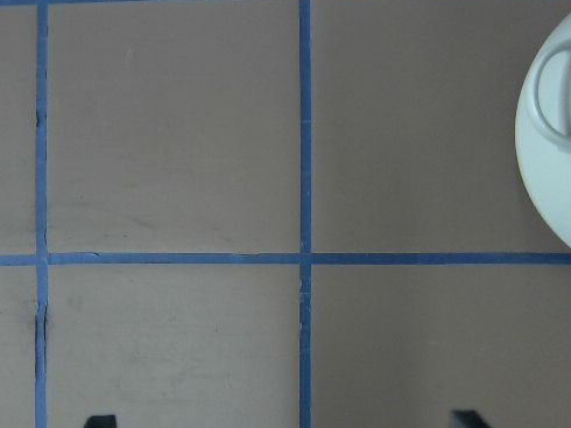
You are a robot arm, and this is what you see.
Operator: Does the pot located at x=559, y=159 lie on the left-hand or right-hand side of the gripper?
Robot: right
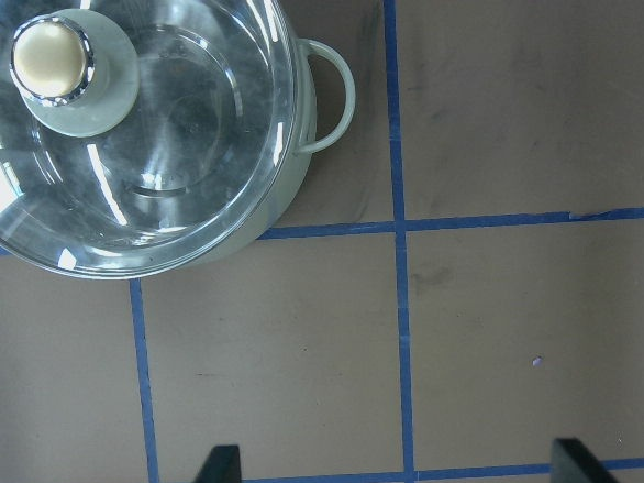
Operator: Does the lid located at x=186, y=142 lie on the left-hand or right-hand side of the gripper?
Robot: left
